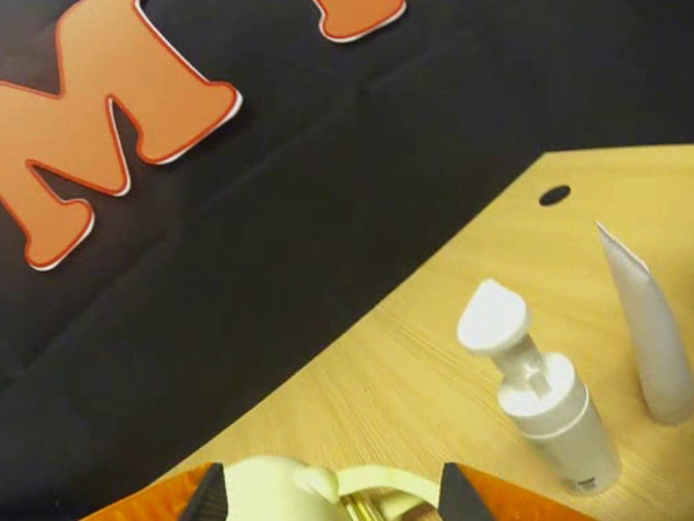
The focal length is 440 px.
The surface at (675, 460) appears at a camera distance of 21.0 cm.
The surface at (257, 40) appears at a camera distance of 51.8 cm.
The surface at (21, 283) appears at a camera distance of 47.7 cm.
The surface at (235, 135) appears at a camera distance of 54.2 cm.
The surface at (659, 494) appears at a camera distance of 19.7 cm.
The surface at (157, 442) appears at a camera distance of 61.3 cm.
